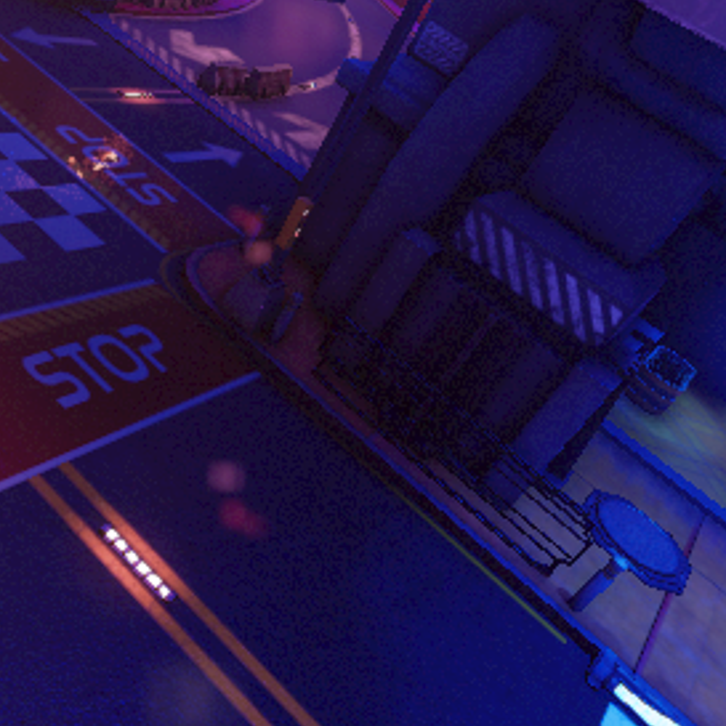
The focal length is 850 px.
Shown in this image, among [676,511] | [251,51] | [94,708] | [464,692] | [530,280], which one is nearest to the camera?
[94,708]

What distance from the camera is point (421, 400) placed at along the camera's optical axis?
14484 mm

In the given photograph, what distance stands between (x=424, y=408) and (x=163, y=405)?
433 centimetres

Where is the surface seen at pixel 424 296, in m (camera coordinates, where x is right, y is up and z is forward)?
(0.91, 1.09, 14.11)

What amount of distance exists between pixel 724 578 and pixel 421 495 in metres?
6.37

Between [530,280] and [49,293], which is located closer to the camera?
[49,293]

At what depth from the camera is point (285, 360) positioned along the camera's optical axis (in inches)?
567

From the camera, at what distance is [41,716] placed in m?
7.70

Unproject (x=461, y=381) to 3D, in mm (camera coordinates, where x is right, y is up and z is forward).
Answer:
(1493, -287, 14077)

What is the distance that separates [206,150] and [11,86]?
476cm

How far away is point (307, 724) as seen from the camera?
9.27 meters

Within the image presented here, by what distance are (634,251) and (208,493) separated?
23.5ft

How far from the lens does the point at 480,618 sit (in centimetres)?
1217

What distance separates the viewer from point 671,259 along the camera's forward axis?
1730 cm

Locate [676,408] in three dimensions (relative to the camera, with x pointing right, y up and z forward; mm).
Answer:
(7250, -1046, 21452)

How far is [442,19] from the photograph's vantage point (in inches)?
619

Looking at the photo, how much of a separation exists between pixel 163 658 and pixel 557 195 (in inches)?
350

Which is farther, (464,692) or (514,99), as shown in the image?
(514,99)

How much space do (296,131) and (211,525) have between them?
16.7m

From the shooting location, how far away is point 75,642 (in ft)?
27.8

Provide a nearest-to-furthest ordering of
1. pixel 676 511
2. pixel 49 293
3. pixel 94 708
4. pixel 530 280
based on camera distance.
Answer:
pixel 94 708 < pixel 49 293 < pixel 530 280 < pixel 676 511

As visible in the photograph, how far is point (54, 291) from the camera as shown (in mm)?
12866

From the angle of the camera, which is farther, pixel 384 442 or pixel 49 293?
pixel 384 442
